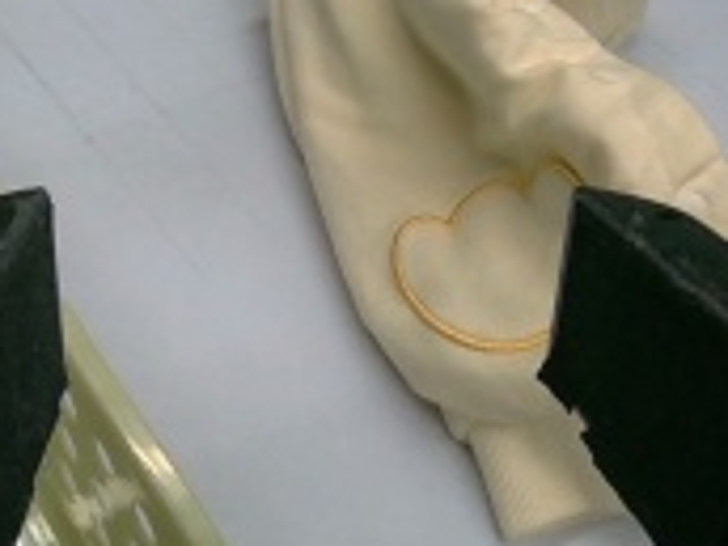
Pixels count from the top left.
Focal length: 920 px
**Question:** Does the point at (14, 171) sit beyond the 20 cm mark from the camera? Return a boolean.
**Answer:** True

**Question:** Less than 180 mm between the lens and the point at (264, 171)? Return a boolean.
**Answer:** False

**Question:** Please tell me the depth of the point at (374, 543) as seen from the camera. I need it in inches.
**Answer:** Roughly 9.5 in.

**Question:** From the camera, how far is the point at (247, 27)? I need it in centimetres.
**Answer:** Roughly 37.0 cm.

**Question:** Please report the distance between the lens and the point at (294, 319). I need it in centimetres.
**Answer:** Roughly 28.2 cm.

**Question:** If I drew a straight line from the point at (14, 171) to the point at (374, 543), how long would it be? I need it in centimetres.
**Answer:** Roughly 16.8 cm.

